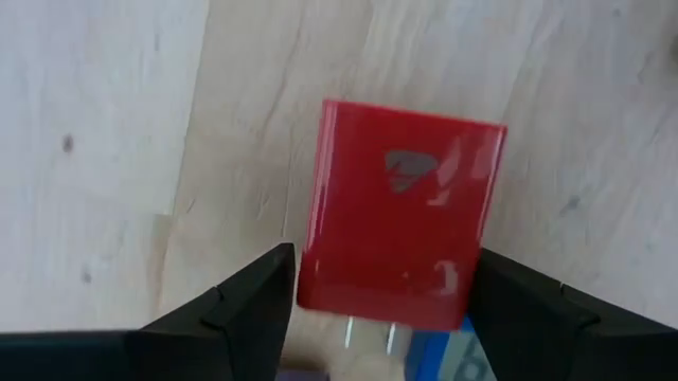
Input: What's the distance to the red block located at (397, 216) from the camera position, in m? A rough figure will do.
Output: Its depth is about 0.08m.
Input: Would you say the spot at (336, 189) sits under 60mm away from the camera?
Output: No.
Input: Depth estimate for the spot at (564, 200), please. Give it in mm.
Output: Its depth is about 110mm.
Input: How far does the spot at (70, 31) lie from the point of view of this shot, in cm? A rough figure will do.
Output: 10cm or so.
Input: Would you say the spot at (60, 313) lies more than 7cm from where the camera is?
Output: Yes.
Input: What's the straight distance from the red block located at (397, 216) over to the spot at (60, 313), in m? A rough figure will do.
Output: My estimate is 0.13m.
